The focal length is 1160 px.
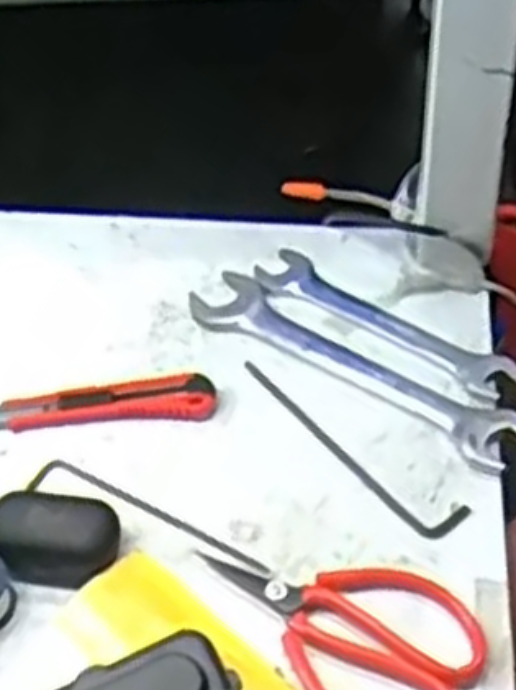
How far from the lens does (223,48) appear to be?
1077mm

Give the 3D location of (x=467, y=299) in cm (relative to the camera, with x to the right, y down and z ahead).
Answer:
(11.7, -2.6, 66.2)

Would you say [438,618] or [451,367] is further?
[451,367]

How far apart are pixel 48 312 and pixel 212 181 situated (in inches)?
23.82

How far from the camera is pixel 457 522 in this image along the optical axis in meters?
0.575

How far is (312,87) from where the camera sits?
3.415ft

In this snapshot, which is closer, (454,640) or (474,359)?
(454,640)

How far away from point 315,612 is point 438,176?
237 mm

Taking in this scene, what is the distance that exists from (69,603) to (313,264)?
0.246 metres

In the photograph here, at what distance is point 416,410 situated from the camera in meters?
0.616

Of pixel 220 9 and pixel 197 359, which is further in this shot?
pixel 220 9

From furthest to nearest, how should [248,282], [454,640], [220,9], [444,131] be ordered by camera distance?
[220,9] > [248,282] > [444,131] > [454,640]

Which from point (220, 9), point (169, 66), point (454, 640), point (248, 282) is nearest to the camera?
point (454, 640)

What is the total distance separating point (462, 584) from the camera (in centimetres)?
55.7

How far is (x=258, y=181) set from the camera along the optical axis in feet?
3.956

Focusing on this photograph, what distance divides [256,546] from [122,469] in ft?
0.261

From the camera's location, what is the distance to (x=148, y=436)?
0.609 m

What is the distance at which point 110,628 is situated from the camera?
54.6 centimetres

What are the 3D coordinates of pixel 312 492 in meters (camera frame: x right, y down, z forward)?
(0.026, 0.071, 0.585)

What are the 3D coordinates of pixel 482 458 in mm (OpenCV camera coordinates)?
(110, 55, 594)

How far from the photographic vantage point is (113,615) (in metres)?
0.547

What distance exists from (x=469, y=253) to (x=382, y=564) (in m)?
0.189

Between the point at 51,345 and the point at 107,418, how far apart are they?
7.0cm
